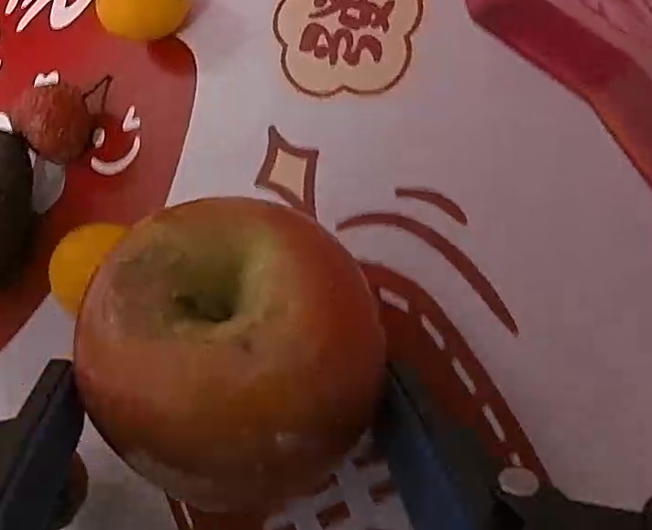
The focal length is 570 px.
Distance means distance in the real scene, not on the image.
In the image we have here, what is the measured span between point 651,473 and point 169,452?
0.103m

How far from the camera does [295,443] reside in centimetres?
9.6

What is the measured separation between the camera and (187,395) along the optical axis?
3.58 inches

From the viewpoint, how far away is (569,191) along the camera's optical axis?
127 mm

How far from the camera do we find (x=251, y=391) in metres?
0.092

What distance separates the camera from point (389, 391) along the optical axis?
112mm

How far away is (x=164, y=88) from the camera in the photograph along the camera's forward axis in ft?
0.616

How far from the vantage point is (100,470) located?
0.160 meters

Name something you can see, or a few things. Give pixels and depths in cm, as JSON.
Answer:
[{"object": "apple", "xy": [227, 353], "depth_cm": 9.3}, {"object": "pink tray", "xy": [622, 5], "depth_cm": 8.8}]

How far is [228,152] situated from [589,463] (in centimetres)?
13.3

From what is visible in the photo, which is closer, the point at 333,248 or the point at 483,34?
the point at 333,248

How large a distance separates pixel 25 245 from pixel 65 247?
0.186ft

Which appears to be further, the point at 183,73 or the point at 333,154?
the point at 183,73

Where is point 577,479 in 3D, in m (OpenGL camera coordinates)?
(0.058, -0.048, -0.112)

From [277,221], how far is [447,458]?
0.178 ft

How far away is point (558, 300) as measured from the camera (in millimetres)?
123

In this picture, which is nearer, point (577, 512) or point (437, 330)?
point (577, 512)

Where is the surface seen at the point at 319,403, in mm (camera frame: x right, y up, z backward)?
(-1, -24, -96)
